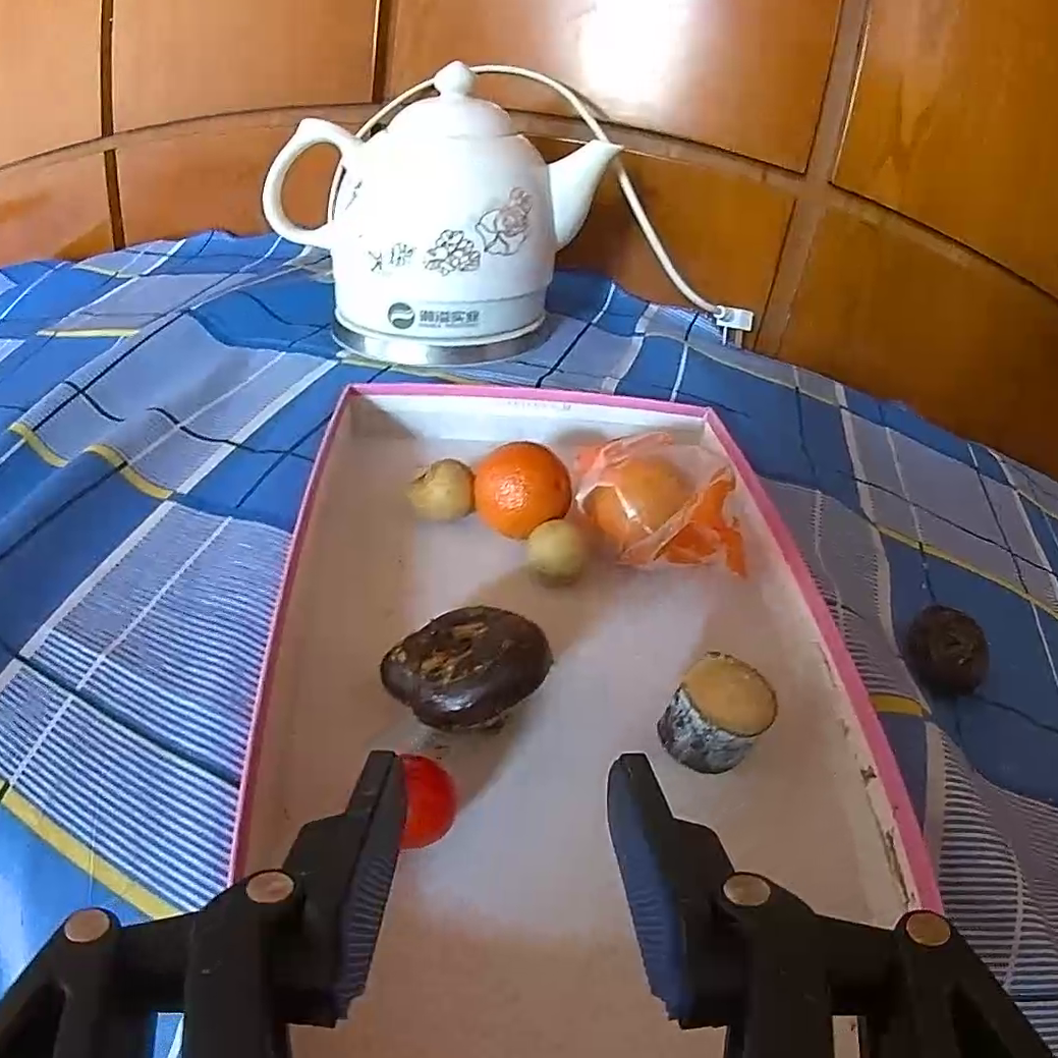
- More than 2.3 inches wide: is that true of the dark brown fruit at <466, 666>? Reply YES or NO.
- NO.
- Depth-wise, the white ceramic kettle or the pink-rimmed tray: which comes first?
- The pink-rimmed tray.
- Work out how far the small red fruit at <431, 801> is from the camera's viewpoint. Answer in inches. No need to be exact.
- Roughly 6 inches.
